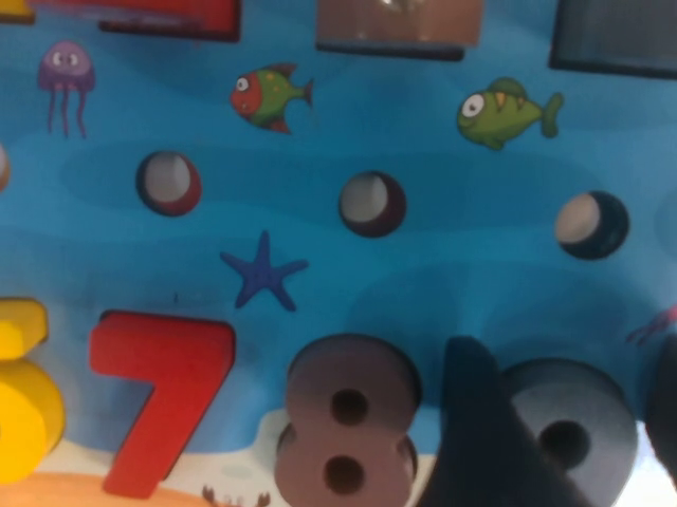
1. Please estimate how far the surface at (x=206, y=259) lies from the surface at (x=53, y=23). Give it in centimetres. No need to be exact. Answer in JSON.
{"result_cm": 5}
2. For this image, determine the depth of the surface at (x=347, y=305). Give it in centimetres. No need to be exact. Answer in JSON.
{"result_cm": 12}
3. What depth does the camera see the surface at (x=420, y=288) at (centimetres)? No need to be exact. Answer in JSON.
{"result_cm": 12}
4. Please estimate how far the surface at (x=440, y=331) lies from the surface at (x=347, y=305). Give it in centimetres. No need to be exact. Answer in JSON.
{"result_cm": 2}
